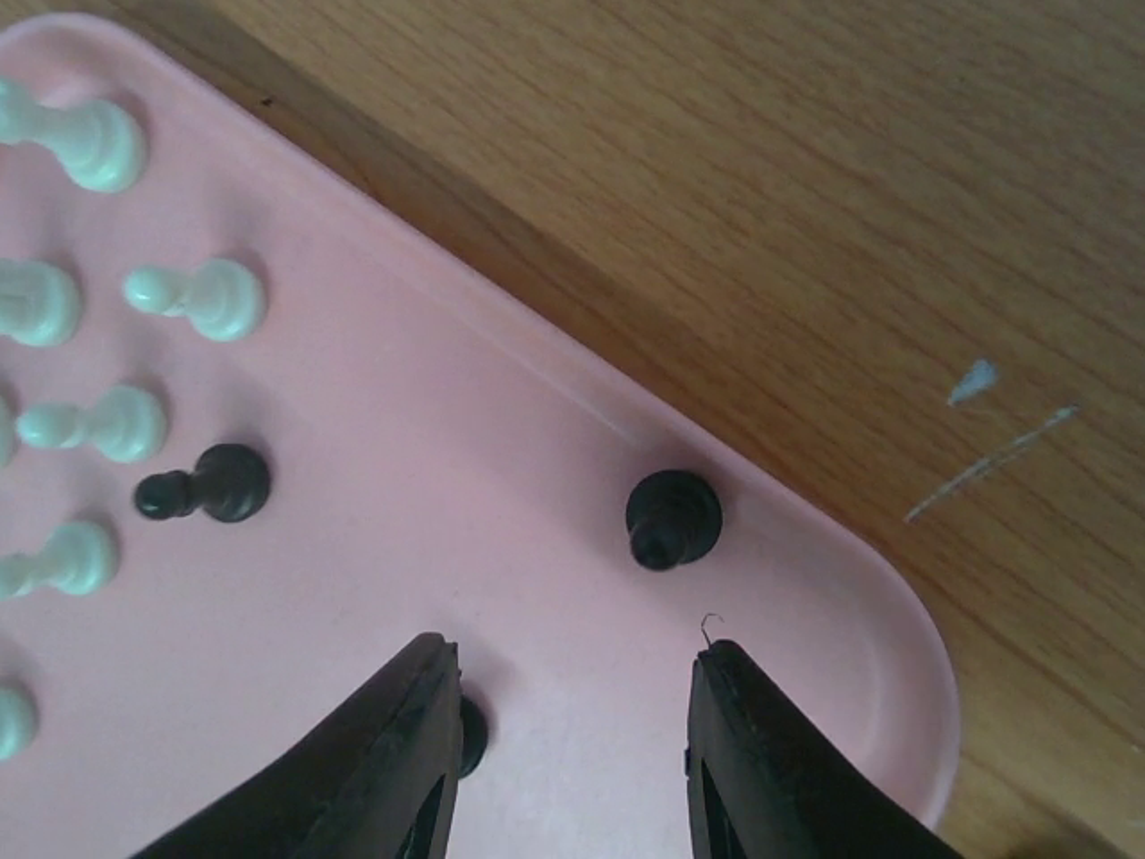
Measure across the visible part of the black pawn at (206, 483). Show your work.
Real span ~ 2.2 cm
Opposite edges: (140, 483), (269, 483)
Span in pixels = 269 - 140 = 129 px
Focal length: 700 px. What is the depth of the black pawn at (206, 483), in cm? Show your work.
Distance = focal length * real span / span in pixels = 700 * 2.2 / 129 = 11.9 cm
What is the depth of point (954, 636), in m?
0.111
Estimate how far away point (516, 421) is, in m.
0.124
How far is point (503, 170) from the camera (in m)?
0.125
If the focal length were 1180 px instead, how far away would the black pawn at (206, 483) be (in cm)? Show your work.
Distance = focal length * real span / span in pixels = 1180 * 2.2 / 129 = 20.1 cm
